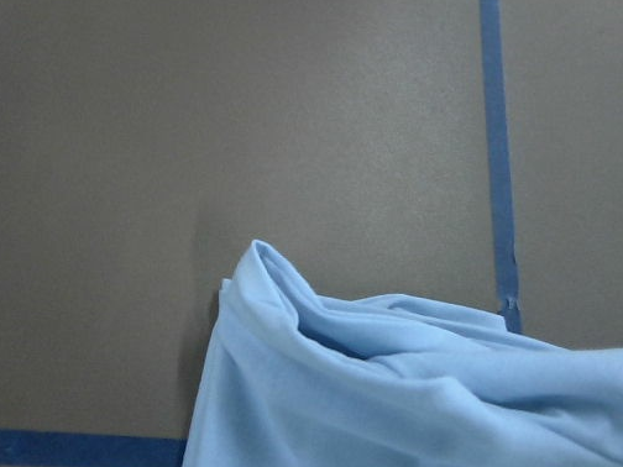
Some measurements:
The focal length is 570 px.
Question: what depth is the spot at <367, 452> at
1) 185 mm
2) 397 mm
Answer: 1

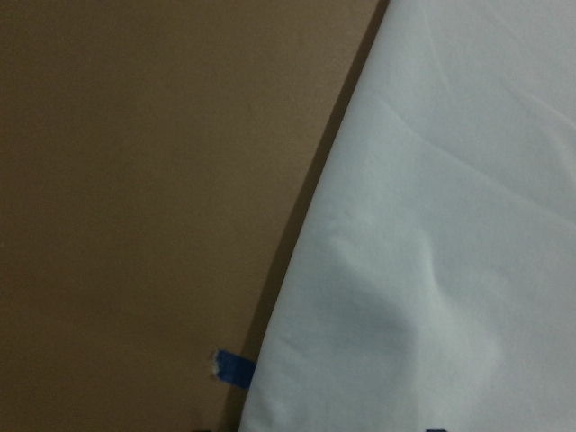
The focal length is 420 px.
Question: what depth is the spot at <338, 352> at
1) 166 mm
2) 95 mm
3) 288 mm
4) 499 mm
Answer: 1

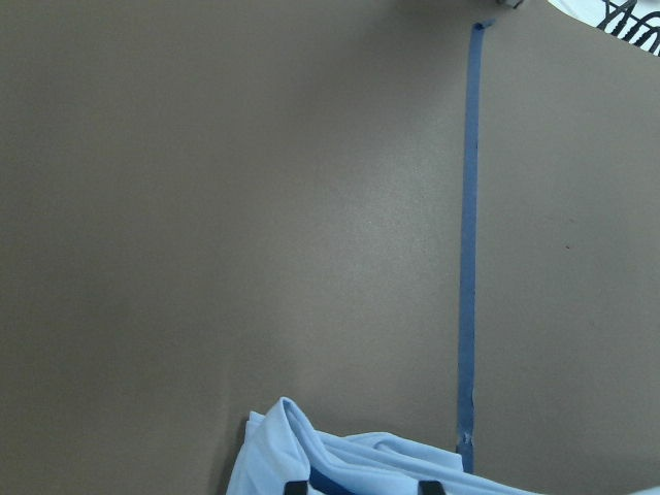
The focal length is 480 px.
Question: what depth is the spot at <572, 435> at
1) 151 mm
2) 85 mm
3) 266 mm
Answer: 3

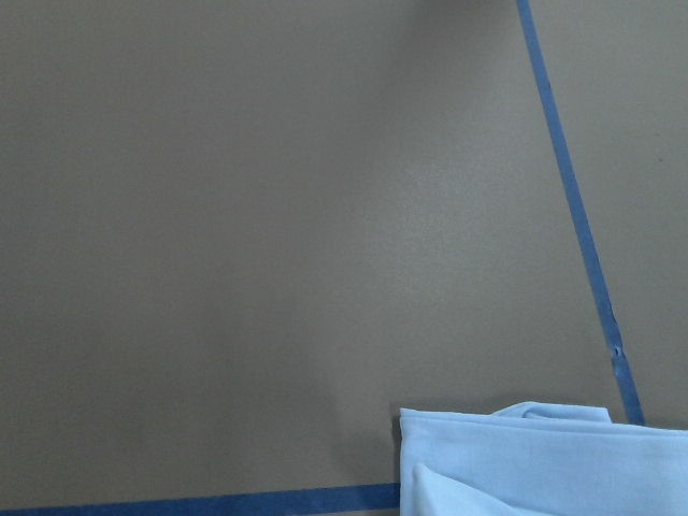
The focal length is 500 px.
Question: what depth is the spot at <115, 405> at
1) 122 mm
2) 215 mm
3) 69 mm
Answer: 2

